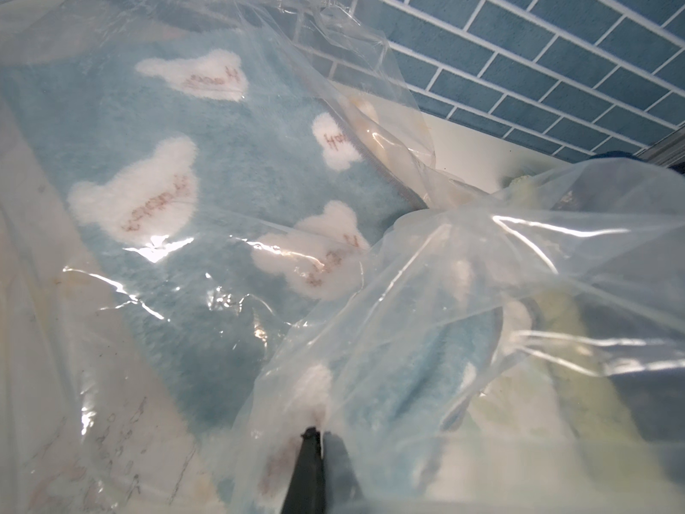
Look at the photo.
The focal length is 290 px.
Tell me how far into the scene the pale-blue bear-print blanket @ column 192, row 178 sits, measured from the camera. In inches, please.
I'd estimate 5.5 inches.
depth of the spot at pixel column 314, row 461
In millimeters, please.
78 millimeters.
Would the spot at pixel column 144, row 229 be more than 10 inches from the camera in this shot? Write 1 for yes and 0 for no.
0
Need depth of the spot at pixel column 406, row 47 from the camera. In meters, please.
The camera is 0.407 meters from the spot at pixel column 406, row 47.
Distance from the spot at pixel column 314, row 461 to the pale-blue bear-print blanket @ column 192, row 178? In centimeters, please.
I get 12.7 centimeters.
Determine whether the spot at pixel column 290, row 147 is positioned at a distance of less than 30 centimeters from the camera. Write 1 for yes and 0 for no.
1
